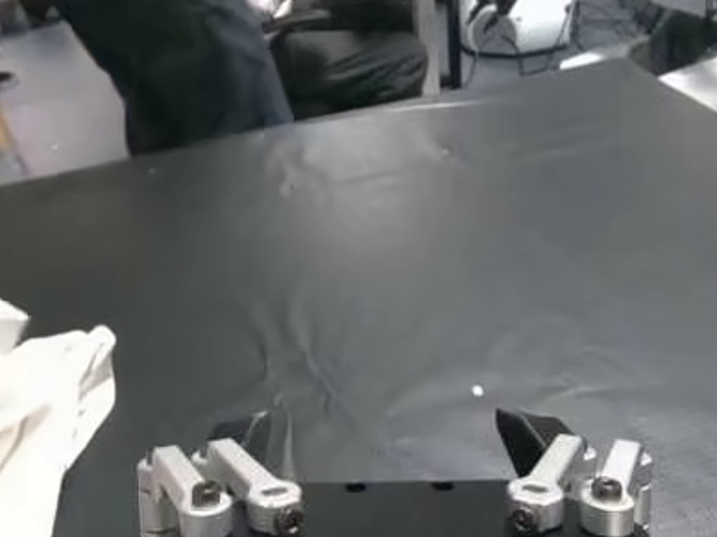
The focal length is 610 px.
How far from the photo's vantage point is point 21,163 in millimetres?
2618

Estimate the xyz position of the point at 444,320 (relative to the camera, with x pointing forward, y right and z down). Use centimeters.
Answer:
(39.1, 5.5, 3.3)

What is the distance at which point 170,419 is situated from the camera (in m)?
0.357

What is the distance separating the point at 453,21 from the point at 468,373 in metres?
2.272

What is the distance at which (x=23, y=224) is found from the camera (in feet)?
1.831

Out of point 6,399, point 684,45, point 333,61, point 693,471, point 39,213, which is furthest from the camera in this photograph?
point 684,45

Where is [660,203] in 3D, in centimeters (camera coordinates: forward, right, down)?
(45.7, 22.7, -4.8)

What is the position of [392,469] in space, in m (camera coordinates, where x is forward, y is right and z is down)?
(0.312, 0.018, 0.104)

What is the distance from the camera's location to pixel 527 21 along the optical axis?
2.600 metres

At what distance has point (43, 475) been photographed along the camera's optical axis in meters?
0.322

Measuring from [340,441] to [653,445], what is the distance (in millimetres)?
160

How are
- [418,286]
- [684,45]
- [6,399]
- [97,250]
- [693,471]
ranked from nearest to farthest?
[693,471]
[6,399]
[418,286]
[97,250]
[684,45]

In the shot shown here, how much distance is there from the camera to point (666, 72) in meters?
1.960

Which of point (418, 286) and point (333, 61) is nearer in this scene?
point (418, 286)

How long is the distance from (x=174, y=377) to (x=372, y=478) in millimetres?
150

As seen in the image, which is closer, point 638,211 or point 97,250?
point 638,211

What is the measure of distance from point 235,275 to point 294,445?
0.166 m

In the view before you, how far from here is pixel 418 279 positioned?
42.6 centimetres

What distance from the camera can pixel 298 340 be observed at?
396 mm

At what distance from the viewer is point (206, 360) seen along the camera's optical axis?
1.285 feet

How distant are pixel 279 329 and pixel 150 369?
0.287 ft

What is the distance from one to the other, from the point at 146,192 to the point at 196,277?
0.157 metres
